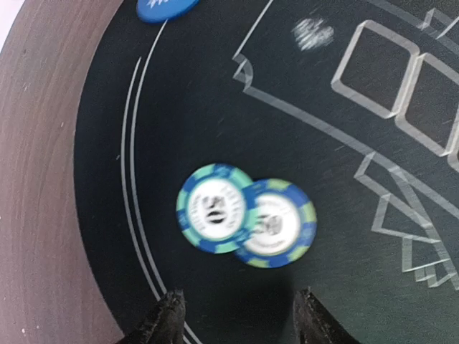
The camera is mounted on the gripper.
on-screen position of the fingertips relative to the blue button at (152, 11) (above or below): Below.
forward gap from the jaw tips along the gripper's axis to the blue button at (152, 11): 9.1 cm.
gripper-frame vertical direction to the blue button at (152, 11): Up.
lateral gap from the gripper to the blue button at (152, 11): 5.6 cm to the left.
